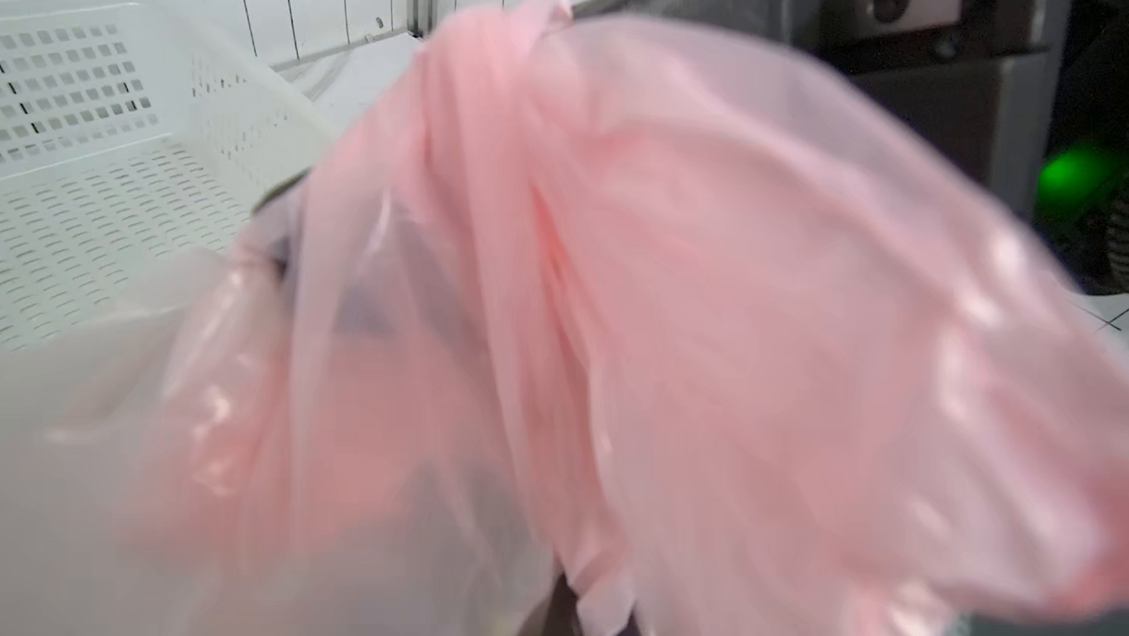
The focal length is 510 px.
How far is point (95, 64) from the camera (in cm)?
40.5
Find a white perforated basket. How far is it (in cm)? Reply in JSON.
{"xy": [54, 142], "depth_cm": 40.2}
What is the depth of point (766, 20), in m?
0.073
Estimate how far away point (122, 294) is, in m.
0.343
